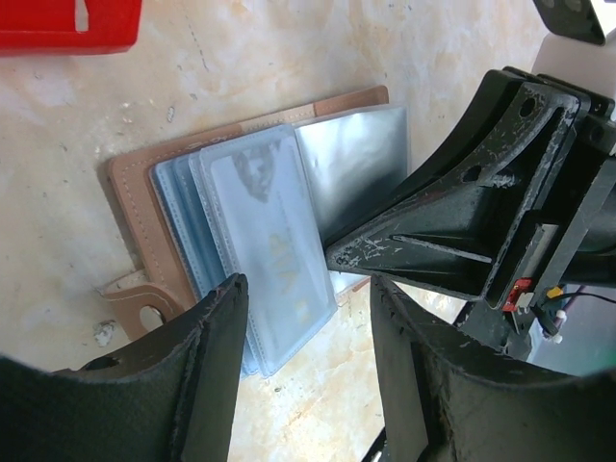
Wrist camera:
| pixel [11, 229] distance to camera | 12.8cm |
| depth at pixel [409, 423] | 8.9cm |
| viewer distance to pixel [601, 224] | 18.4cm |
